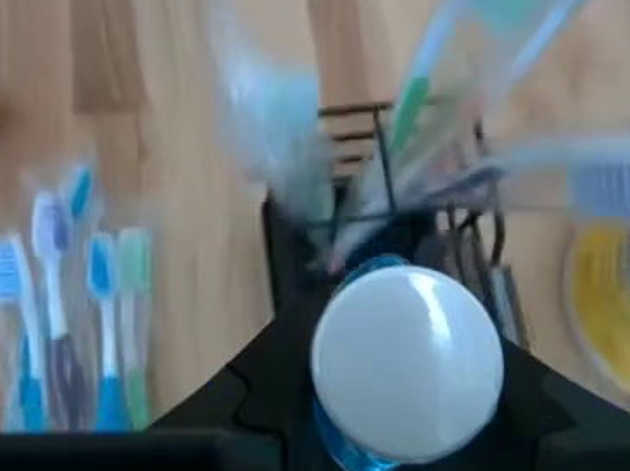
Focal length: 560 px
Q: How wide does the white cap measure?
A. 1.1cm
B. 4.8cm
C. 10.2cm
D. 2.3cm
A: D. 2.3cm
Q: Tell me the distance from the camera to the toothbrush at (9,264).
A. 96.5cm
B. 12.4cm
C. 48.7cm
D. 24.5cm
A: D. 24.5cm
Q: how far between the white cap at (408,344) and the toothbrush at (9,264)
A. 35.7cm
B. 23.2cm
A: B. 23.2cm
